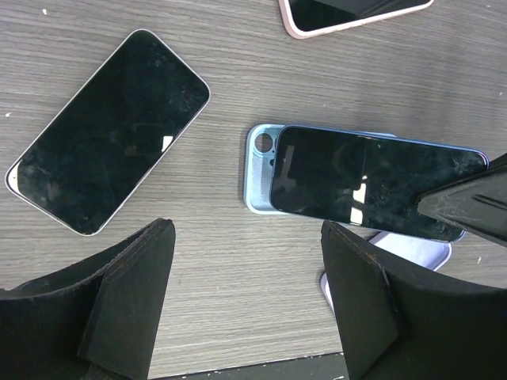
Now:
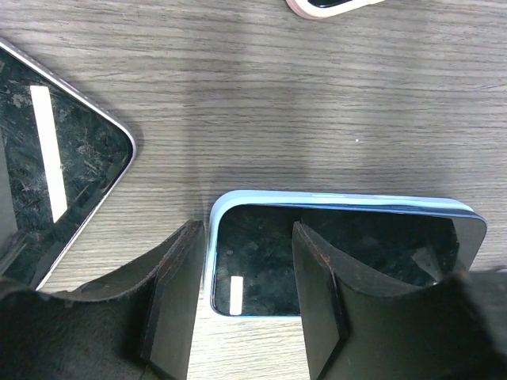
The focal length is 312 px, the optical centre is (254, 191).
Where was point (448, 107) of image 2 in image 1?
[370, 90]
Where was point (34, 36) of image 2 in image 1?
[167, 35]
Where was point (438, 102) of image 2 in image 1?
[364, 87]
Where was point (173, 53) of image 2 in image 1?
[231, 49]
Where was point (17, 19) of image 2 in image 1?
[161, 27]
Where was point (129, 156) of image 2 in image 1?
[207, 99]
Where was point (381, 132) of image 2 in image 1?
[337, 101]
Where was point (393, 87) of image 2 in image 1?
[340, 77]
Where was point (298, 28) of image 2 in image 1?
[291, 43]
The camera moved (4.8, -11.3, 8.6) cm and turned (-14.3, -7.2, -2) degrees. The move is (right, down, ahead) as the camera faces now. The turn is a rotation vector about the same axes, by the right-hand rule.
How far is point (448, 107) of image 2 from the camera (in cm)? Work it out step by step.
Match in image 1: (370, 90)
Lens distortion: small
Without the rotation = (370, 90) rotated by (14.3, 7.2, 2) degrees = (442, -10)
Shift in y = -10 - 107 = -117 px
Pixels from centre = -10 - 191 = -201 px
Depth = (focal length * move down - pixels from centre * move ahead) / shift = (312 * (-11.3) - (-201) * 8.6) / (-117) = (-3525.6 - (-1728.6)) / (-117) = -1797 / (-117) = 15.4 cm
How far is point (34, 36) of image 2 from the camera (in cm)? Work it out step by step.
Match in image 1: (167, 35)
Lens distortion: small
Without the rotation = (167, 35) rotated by (14.3, 7.2, 2) degrees = (204, -75)
Shift in x = 204 - 34 = 170 px
Pixels from centre = 204 - 254 = -50 px
Depth = (focal length * move right - pixels from centre * move ahead) / shift = (312 * 4.8 - (-50) * 8.6) / 170 = (1497.6 - (-430)) / 170 = 1927.6 / 170 = 11.3 cm
